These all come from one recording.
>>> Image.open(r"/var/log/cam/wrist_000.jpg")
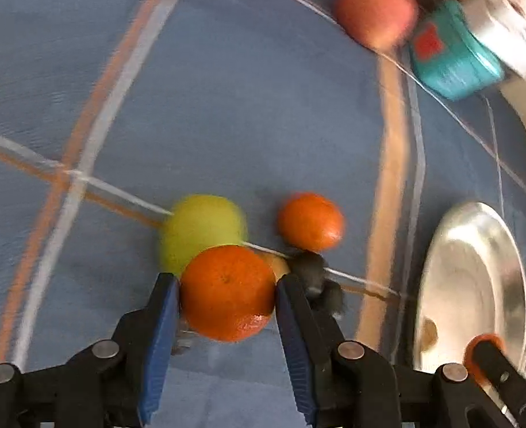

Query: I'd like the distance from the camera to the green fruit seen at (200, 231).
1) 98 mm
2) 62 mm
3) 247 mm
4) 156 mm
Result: 4)
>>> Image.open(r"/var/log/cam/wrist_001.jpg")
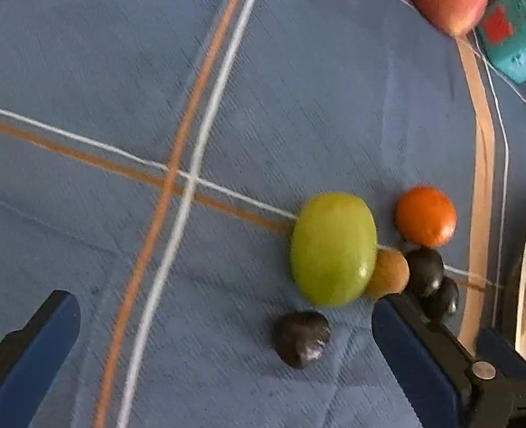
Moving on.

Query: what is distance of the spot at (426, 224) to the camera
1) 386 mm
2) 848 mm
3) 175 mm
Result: 3)
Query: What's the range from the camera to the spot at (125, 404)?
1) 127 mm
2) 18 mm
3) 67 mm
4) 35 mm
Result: 1)
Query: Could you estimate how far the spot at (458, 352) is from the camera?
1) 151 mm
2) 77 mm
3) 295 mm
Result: 2)
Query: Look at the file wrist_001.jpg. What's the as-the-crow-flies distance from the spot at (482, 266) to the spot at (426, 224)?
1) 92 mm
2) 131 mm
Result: 1)
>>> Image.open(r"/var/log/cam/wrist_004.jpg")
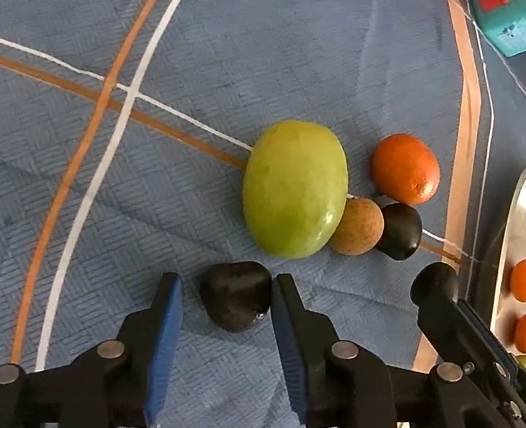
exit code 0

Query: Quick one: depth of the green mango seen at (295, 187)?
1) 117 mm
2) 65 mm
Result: 1)
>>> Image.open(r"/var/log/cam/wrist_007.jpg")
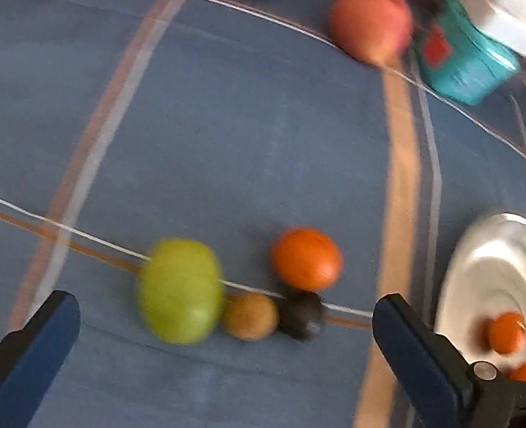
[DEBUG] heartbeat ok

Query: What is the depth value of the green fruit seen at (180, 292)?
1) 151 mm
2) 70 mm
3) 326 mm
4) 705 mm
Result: 1)
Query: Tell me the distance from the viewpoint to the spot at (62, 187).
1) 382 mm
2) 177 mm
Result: 2)
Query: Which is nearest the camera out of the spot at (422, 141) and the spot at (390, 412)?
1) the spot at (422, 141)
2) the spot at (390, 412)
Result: 2)
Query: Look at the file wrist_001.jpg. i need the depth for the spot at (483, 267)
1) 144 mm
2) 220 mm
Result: 2)
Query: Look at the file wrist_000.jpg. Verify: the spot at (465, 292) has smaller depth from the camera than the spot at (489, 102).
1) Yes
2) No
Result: 1)
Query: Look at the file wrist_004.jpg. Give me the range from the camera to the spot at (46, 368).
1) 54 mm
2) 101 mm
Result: 2)
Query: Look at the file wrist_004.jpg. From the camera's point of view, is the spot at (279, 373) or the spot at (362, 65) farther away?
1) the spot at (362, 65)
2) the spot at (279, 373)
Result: 1)
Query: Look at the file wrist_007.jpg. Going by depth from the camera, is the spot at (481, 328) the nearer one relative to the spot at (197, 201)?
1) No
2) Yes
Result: 1)
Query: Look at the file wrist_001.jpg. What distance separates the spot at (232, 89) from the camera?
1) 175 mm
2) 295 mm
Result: 1)
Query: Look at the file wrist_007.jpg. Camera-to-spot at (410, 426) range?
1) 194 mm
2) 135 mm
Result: 1)
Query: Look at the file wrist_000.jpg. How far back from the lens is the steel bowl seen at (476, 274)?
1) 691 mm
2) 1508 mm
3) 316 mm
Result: 3)
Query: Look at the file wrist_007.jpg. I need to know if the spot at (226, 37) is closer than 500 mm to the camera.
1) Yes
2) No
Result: 1)
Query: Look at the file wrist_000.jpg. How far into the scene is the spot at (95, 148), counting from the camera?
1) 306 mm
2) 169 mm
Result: 2)
